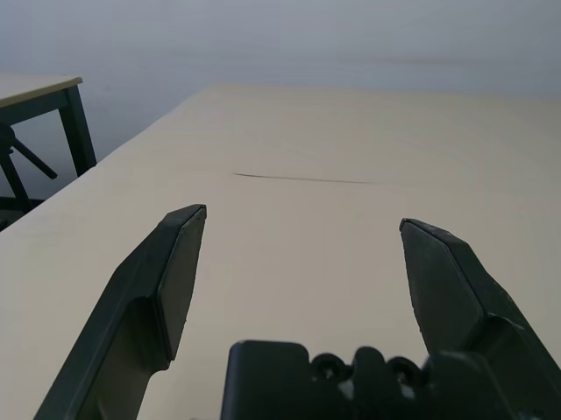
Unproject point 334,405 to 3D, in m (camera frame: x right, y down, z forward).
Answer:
(0.009, 0.031, 0.055)

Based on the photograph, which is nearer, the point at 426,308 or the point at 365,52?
the point at 426,308

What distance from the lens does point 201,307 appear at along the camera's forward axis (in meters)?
0.232

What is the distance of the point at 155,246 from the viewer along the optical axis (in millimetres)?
90

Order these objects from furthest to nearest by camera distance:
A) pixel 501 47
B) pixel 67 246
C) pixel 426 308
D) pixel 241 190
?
1. pixel 501 47
2. pixel 241 190
3. pixel 67 246
4. pixel 426 308

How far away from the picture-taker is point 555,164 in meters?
0.406

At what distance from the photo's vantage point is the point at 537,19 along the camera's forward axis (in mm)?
714

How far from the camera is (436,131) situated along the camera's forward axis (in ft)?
1.721

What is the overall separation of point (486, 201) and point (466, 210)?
29 mm

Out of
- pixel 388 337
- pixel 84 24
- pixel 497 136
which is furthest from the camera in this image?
pixel 84 24

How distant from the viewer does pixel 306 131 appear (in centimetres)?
55.1

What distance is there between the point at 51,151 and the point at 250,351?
1619 mm

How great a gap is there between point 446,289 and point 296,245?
20.2 cm

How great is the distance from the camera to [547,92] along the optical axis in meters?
0.759

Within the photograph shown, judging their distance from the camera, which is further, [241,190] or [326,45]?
[326,45]

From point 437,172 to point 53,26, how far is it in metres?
1.149

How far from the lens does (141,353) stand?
8.0 centimetres

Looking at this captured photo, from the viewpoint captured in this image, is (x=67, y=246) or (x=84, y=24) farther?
(x=84, y=24)

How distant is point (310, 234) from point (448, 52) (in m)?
0.693

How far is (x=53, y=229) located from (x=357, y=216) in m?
0.287

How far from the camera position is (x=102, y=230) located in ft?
1.057

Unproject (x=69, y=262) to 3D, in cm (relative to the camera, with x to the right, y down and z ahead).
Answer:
(-17.1, 4.2, 28.1)

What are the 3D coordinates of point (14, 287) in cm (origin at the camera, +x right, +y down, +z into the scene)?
(-19.7, 5.8, 25.7)
